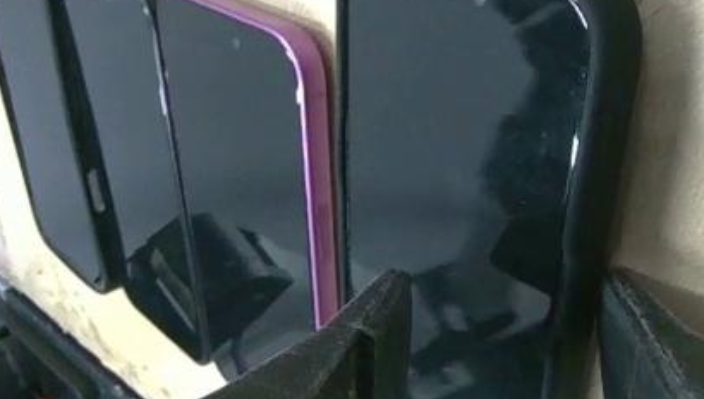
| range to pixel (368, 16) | 16.1 cm. |
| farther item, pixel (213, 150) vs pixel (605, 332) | Pixel (213, 150). |
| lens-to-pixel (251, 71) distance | 20.4 cm. |
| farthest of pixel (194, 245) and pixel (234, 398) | Pixel (194, 245). |
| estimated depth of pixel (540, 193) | 13.4 cm. |
